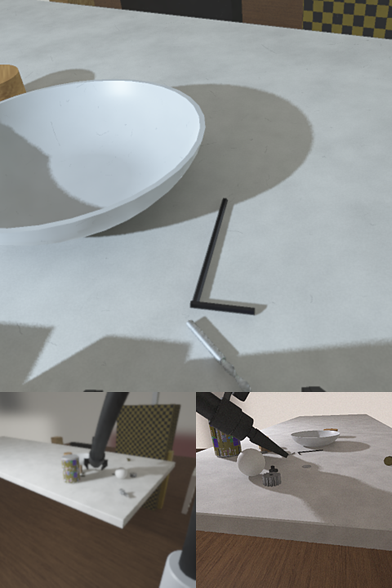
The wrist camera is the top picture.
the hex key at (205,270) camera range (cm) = 20.1
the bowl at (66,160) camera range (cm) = 29.0
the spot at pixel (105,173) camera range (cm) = 27.2
